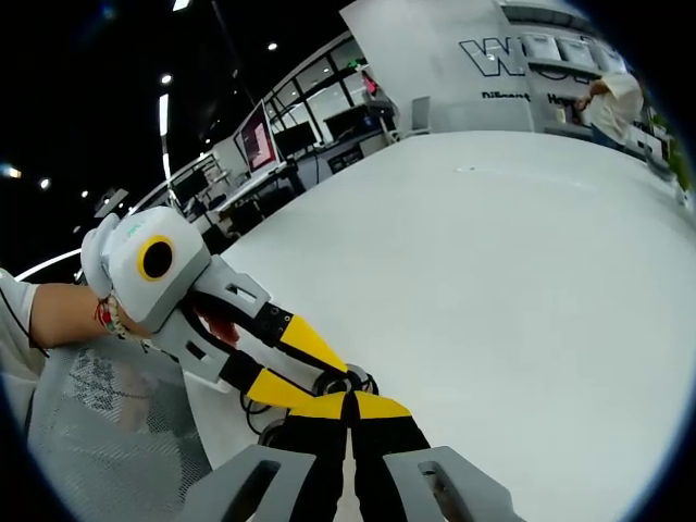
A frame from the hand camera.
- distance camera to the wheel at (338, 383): 14.1 cm
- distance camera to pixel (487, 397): 10.9 cm
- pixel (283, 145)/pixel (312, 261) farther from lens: pixel (283, 145)
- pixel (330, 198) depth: 52.6 cm
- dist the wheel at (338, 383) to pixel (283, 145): 278.4 cm
